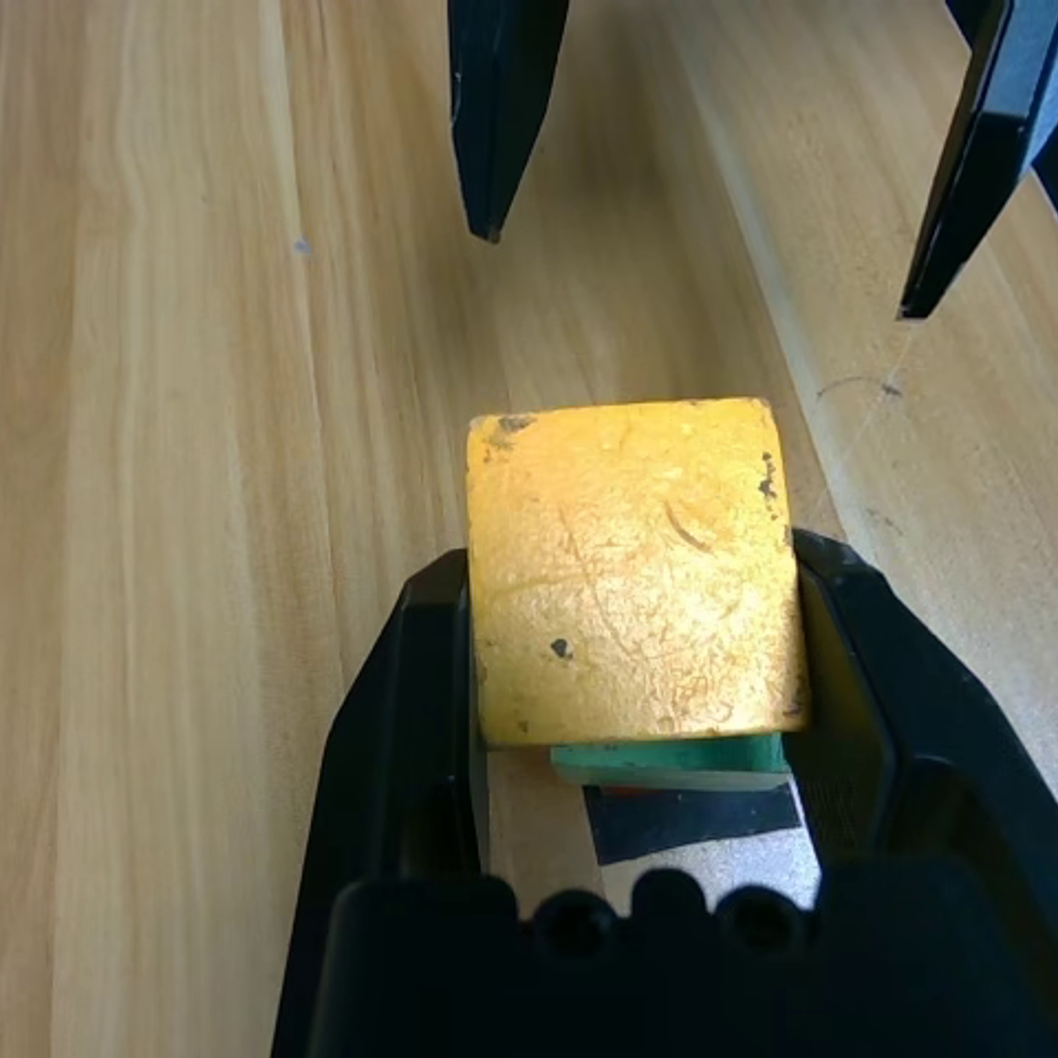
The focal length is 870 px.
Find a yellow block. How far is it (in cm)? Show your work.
Position in the image: (633, 574)
Opposite edges: (621, 405), (645, 740)
Apparent size = √((645 - 621)² + (740 - 405)²) = 336 px
Physical size ≈ 4.2 cm
Depth = focal length × physical size / apparent size = 870 × 4.2 / 336 = 10.9 cm
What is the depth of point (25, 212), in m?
0.297
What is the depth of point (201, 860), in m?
0.221
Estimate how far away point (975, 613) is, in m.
0.223
